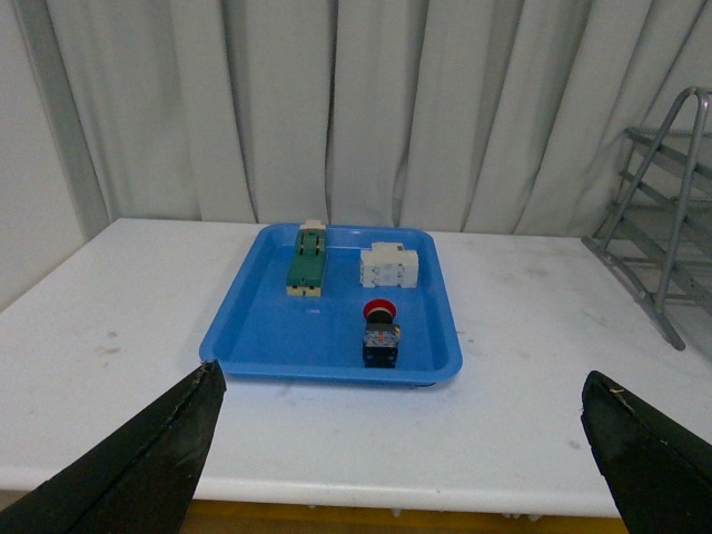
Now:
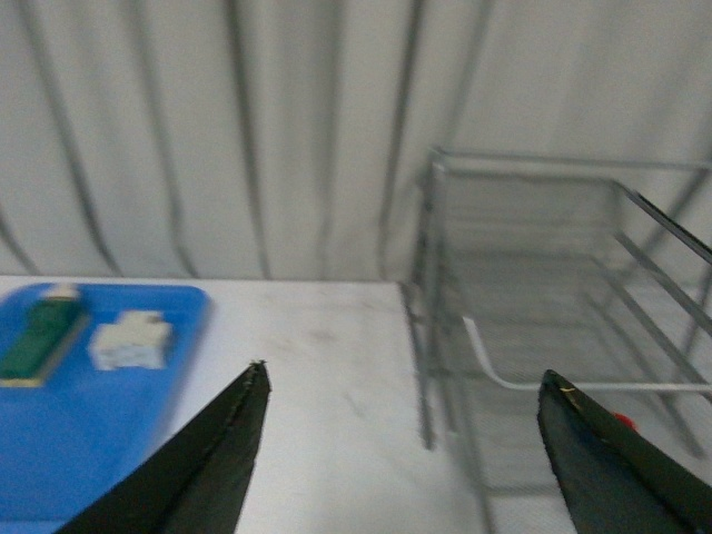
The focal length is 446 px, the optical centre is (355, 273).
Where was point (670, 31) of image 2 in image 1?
out of view
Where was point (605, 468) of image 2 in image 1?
on the gripper
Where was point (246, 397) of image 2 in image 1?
on the gripper
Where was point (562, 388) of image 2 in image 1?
on the gripper
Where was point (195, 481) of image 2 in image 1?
on the gripper
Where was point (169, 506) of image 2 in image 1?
on the gripper
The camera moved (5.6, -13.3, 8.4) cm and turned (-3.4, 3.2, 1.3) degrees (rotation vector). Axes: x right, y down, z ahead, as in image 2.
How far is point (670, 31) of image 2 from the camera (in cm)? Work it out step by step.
Match in image 1: out of view, so can't triangulate
Depth ≈ 45.7 cm
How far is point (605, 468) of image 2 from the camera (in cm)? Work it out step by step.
Match in image 1: it moves with the camera, so can't triangulate
Depth ≈ 7.5 cm
